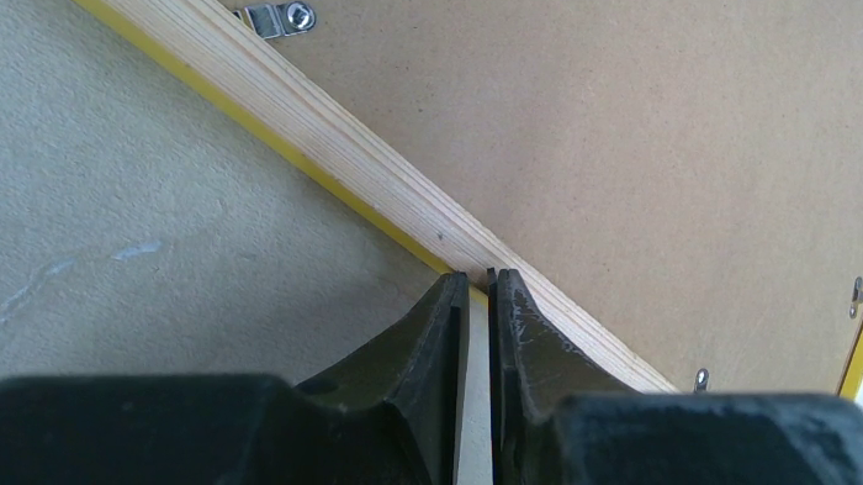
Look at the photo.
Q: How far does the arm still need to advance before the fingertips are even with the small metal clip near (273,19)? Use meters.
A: 0.032
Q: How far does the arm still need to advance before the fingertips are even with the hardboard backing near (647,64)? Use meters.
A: 0.086
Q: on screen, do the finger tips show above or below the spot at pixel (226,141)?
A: below
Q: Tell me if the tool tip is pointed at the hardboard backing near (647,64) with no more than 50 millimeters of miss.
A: no
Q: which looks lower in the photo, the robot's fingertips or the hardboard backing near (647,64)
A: the robot's fingertips
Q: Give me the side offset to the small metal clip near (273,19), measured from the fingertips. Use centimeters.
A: 4.7 to the left
